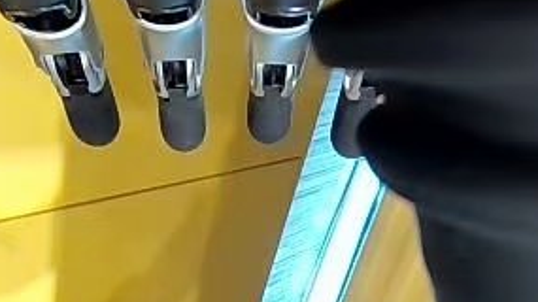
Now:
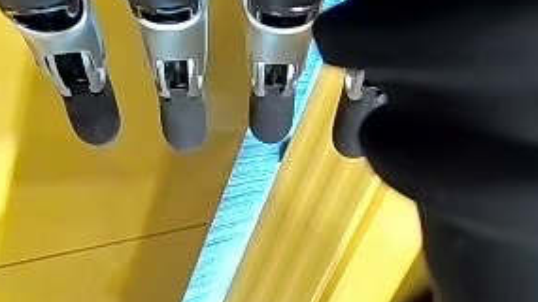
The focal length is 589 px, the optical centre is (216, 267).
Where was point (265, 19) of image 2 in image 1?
on the gripper
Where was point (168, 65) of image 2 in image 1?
on the gripper
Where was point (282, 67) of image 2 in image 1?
on the gripper
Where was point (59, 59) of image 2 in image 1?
on the gripper
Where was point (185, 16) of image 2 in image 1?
on the gripper
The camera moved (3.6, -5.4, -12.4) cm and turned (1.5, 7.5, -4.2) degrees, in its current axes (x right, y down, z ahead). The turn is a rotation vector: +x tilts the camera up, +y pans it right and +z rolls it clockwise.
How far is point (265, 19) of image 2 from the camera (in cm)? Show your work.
Match in image 1: it moves with the camera, so can't triangulate
Depth ≈ 14.1 cm
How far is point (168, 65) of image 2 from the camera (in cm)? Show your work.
Match in image 1: it moves with the camera, so can't triangulate
Depth ≈ 15.8 cm
